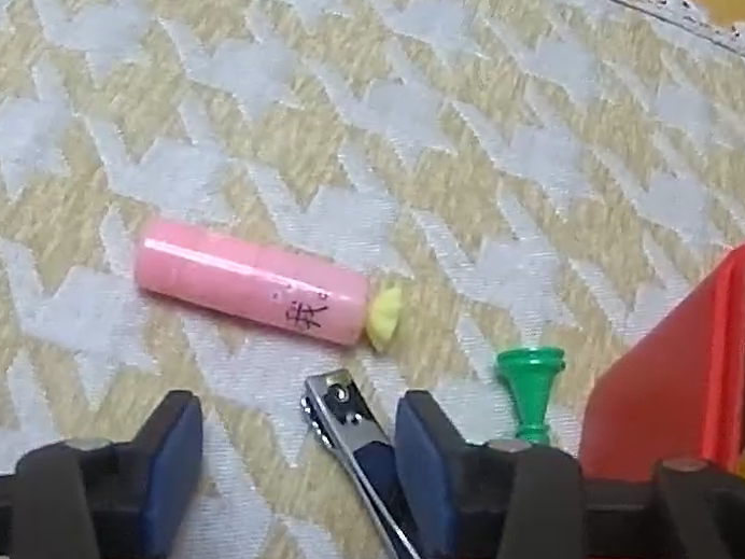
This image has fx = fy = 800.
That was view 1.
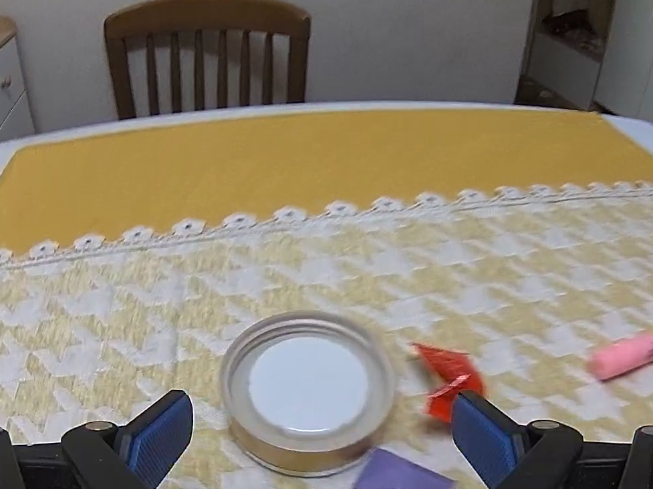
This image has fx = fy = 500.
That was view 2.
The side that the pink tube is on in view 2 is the right.
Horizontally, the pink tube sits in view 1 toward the left.
